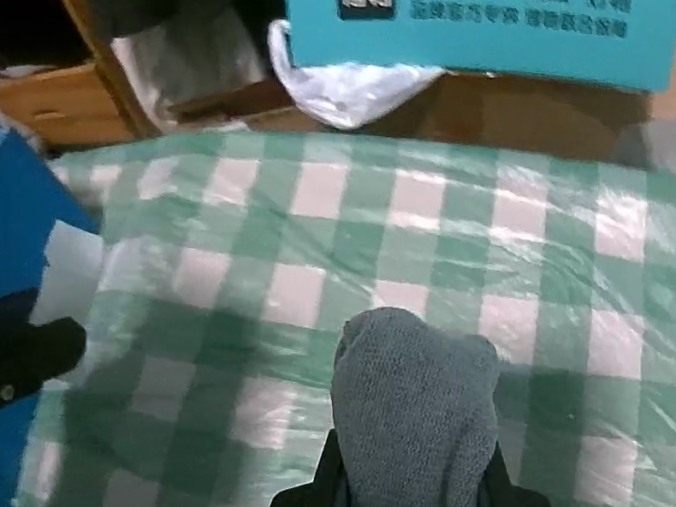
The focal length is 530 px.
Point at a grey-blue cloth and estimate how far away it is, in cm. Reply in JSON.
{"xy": [412, 390], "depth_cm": 10.5}
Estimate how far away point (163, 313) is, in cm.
28.0
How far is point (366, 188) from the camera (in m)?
0.31
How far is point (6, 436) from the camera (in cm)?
23.7
